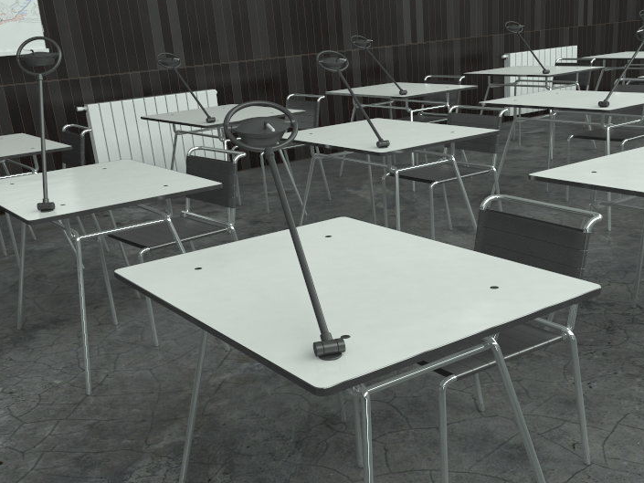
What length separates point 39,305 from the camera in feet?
12.5

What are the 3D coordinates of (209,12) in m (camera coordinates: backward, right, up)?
(-6.44, -0.88, 1.79)

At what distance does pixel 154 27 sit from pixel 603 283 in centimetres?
407

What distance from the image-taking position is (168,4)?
20.5 ft

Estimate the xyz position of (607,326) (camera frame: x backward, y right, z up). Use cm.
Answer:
(-308, 109, -33)

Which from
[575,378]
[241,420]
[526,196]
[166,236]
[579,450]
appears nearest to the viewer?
[575,378]

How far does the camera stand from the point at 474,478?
216 cm

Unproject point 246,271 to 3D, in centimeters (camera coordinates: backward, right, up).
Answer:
(-189, -18, -7)

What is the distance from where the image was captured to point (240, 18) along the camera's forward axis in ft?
21.6

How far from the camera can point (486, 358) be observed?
1.91 metres

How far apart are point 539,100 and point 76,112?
10.9 feet

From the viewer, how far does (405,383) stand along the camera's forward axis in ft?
8.97

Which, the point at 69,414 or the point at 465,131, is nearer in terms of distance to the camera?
the point at 69,414

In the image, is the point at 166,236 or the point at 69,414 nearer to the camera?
the point at 69,414

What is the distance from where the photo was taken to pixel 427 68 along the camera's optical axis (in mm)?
7803

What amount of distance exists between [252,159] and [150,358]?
3.96 metres

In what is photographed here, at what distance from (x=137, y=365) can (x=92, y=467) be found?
28.1 inches

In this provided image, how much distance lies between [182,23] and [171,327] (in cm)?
358

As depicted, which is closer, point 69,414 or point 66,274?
point 69,414

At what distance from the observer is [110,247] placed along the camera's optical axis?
4.73 metres

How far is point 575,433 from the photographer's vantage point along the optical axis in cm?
234

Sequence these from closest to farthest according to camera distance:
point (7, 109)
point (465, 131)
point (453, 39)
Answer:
point (465, 131), point (7, 109), point (453, 39)

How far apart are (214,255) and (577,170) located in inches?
53.3
